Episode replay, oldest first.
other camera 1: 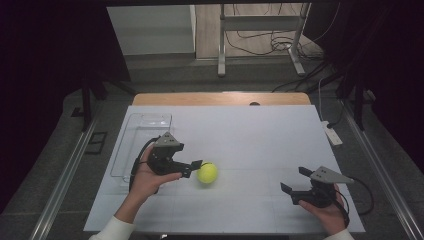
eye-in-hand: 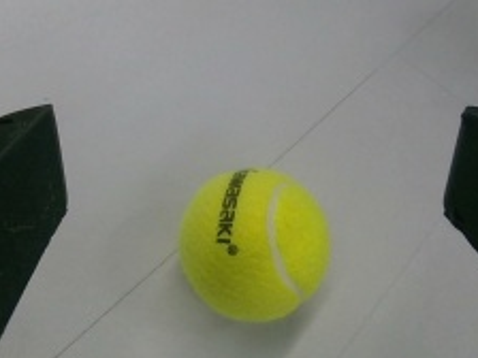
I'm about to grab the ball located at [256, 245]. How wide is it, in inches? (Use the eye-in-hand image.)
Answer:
2.5 in
